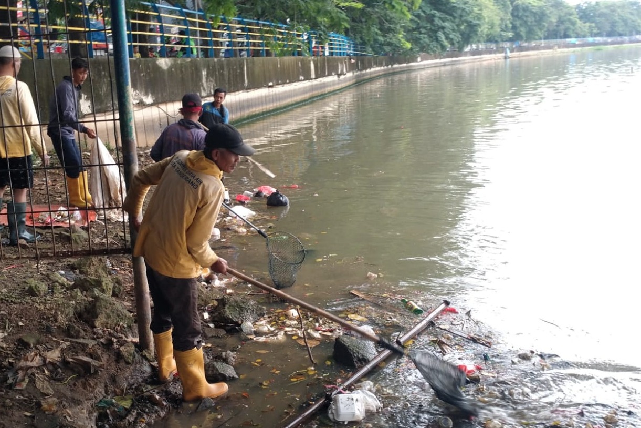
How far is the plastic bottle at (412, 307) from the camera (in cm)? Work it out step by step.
Opposite edges: (401, 298), (422, 314)
Physical size ≈ 22.1 cm
Size in the image = sqrt((422 - 401)^2 + (314 - 298)^2) = 26 px
Focal length ≈ 610 px
Depth = focal length * physical size / size in the image = 610 * 22.1 / 26 = 518.5 cm
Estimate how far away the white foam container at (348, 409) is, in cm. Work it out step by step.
Opposite edges: (331, 407), (365, 407)
Physical size ≈ 20.3 cm
Size in the image = 365 - 331 = 34 px
Depth = focal length * physical size / size in the image = 610 * 20.3 / 34 = 364.2 cm
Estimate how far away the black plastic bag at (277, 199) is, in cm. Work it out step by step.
Opposite edges: (266, 200), (288, 199)
Physical size ≈ 32.1 cm
Size in the image = sqrt((288 - 266)^2 + (200 - 199)^2) = 22 px
Depth = focal length * physical size / size in the image = 610 * 32.1 / 22 = 890.0 cm
